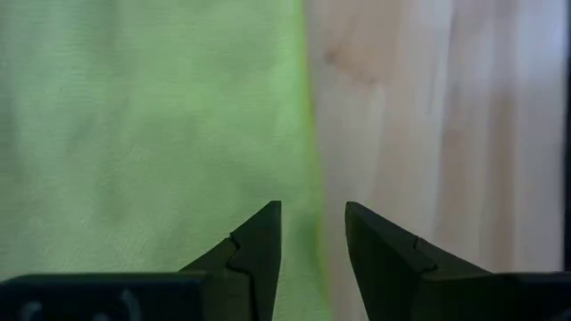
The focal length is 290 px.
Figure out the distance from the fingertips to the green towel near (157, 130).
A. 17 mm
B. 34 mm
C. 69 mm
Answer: C.
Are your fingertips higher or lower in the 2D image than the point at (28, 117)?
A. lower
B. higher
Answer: A.
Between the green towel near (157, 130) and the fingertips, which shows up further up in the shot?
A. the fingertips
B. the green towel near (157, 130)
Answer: B.
